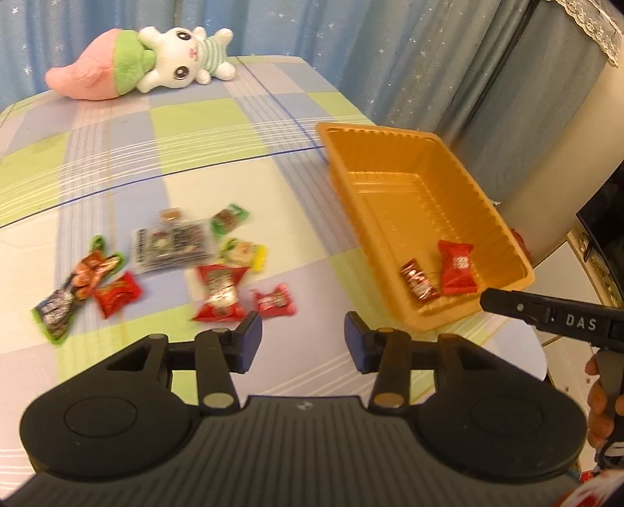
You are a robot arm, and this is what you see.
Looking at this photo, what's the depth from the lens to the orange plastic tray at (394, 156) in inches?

15.8 inches.

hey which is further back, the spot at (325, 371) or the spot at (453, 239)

The spot at (453, 239).

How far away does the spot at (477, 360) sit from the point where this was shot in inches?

2.9 inches.

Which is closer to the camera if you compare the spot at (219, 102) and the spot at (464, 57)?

The spot at (219, 102).

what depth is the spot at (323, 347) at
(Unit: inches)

9.9 inches.

